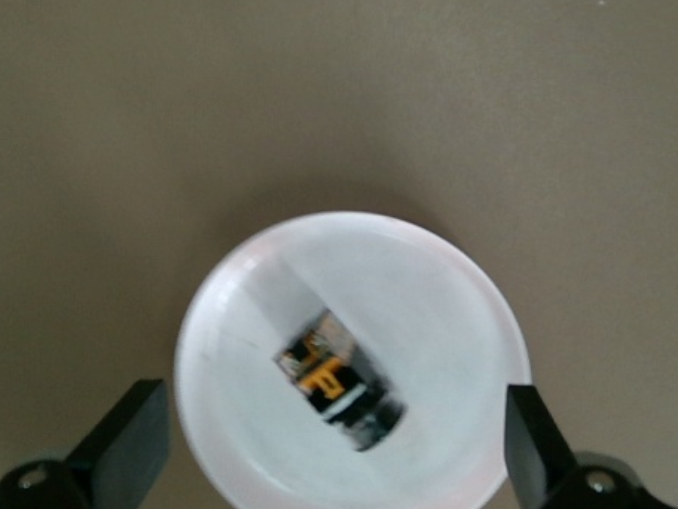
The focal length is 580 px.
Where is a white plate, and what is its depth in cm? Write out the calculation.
Position in the image: (417, 304)
Edges: (176, 378), (530, 378)
Apparent span = 530 - 176 = 354 px
Physical span ~ 18.5 cm
Depth = focal length * physical span / apparent span = 580 * 18.5 / 354 = 30.3 cm
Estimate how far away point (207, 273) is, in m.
0.317
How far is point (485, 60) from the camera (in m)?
0.297
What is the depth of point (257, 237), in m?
0.296
